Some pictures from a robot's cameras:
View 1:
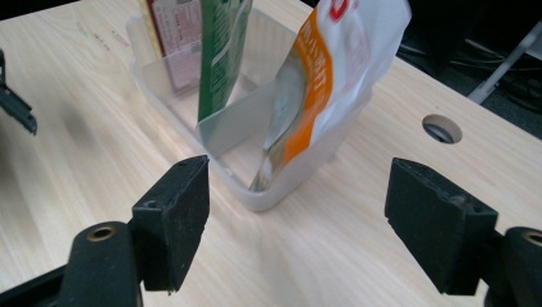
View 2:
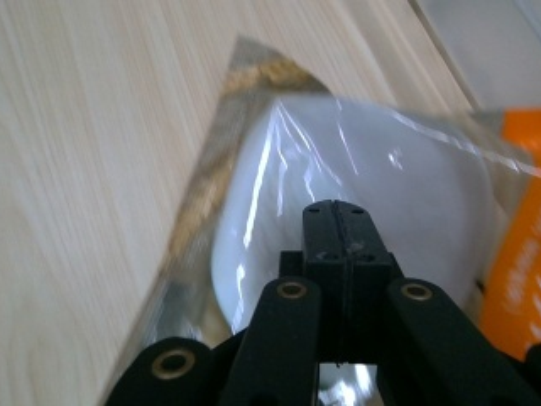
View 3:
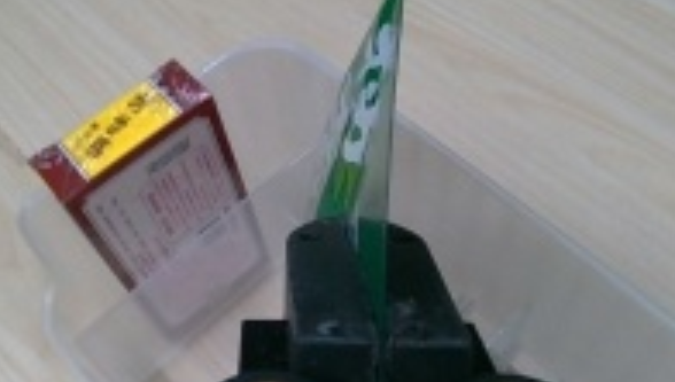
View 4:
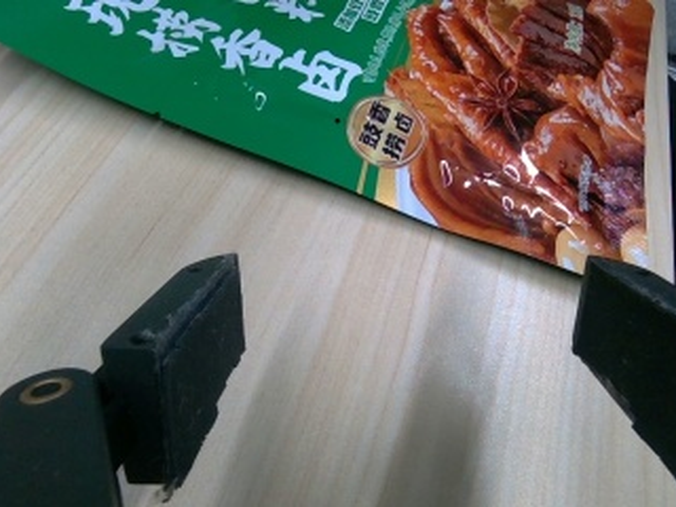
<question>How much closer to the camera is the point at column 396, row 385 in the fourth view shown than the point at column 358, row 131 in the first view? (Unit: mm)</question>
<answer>215 mm</answer>
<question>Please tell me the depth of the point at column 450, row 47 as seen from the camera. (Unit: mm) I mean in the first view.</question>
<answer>~1430 mm</answer>
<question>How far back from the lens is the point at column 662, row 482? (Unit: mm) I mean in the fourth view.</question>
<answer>~118 mm</answer>
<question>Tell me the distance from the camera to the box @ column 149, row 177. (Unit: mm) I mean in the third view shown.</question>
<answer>~243 mm</answer>
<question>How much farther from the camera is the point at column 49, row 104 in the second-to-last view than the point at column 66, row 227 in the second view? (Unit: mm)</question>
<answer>272 mm</answer>
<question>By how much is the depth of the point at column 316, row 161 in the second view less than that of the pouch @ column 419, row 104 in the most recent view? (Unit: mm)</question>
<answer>23 mm</answer>
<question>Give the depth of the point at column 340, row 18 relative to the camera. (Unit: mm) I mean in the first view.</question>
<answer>~152 mm</answer>
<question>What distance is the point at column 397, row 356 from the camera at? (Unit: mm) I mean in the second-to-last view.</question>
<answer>~76 mm</answer>
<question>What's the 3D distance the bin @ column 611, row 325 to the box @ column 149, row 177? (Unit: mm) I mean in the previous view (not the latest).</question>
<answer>~155 mm</answer>
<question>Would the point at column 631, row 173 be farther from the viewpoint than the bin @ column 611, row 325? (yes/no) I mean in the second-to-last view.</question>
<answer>Yes</answer>
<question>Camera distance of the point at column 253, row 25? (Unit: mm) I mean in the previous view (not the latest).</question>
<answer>~428 mm</answer>
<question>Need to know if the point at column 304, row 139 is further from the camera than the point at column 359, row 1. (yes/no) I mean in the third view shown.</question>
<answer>No</answer>
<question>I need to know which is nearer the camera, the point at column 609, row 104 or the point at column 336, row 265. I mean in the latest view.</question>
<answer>The point at column 336, row 265</answer>
